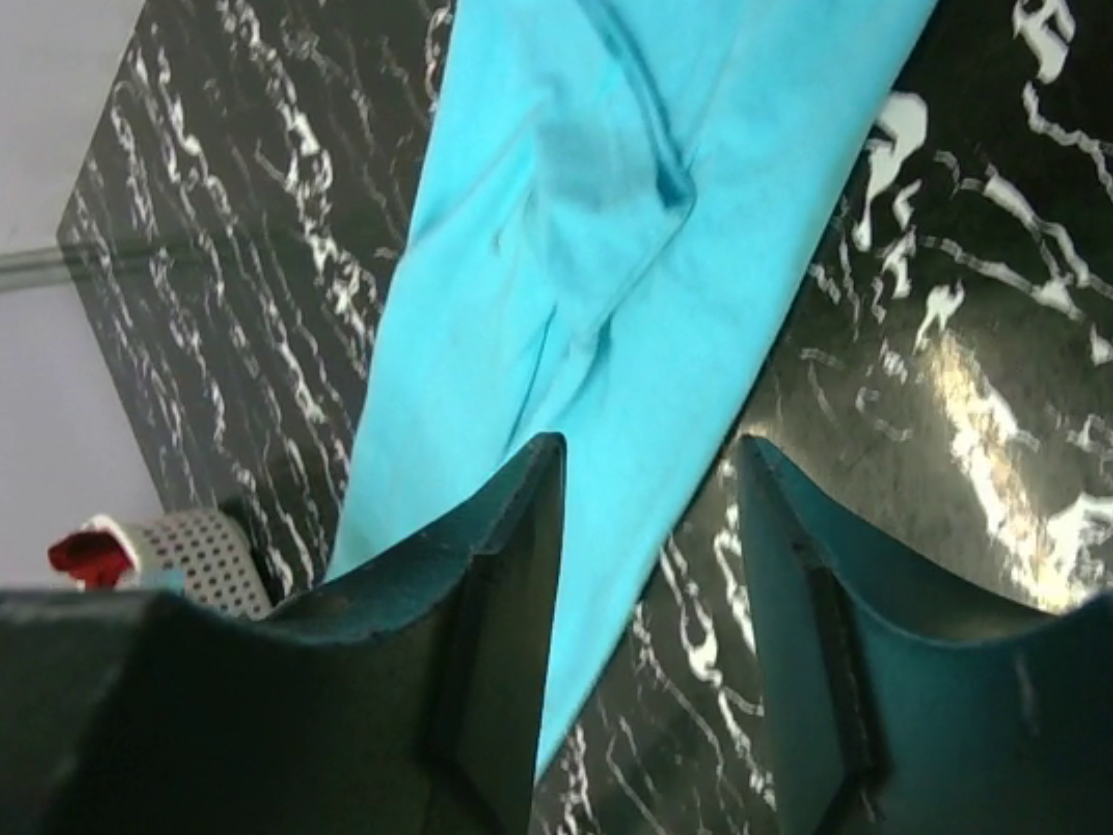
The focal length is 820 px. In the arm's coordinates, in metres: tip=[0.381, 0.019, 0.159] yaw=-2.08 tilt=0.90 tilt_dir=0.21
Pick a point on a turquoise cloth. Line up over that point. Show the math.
Turquoise cloth: pixel (694, 15)
Spot straight below the gripper: (949, 322)
Offset right in the picture ≈ -0.089 m
Offset up in the picture ≈ 0.098 m
Picture right, in the arm's axes = (cos(yaw), sin(yaw)) = (cos(-2.08), sin(-2.08)) = (-0.487, -0.873)
Picture up, in the arm's axes = (-sin(yaw), cos(yaw)) = (0.873, -0.487)
Move = offset right · picture right + offset up · picture up = -0.089 · (-0.487, -0.873) + 0.098 · (0.873, -0.487) = (0.129, 0.030) m
Goal = tip + move = (0.381, 0.019) + (0.129, 0.030) = (0.510, 0.049) m
Distance to move = √(0.129² + 0.030²) = 0.132 m
Lined up to begin with (within 0.02 m)? 0.132 ≥ 0.02, so no
